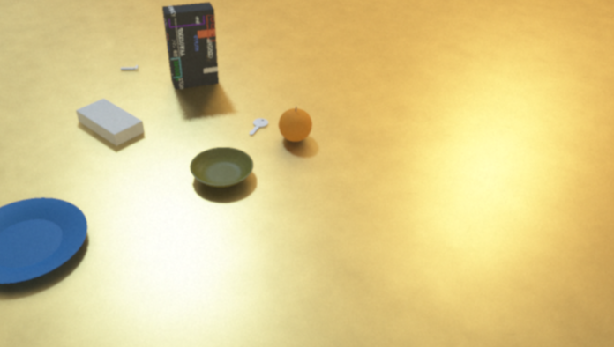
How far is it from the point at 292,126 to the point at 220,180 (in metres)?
0.16

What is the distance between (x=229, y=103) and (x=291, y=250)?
1.383 feet

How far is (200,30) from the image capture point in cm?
105.8

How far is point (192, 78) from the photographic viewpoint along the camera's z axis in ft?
3.65

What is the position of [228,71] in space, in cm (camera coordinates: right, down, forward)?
(-17.2, -22.4, 118.5)

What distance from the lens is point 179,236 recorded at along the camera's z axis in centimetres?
77.9

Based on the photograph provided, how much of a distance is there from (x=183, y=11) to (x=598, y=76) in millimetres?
921

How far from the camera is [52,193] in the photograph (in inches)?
33.06

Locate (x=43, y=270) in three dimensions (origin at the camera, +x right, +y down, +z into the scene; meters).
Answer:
(-0.347, 0.128, 0.696)

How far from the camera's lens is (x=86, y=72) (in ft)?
3.79

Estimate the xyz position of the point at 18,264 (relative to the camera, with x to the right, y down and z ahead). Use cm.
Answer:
(-39.1, 12.4, 71.6)

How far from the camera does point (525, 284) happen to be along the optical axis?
29.12 inches

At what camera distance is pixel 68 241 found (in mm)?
745

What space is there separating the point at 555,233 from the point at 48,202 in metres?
0.77

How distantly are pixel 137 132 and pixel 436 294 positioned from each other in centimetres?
59.2

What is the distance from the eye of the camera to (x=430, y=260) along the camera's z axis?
767mm

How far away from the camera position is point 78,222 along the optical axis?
77.3cm
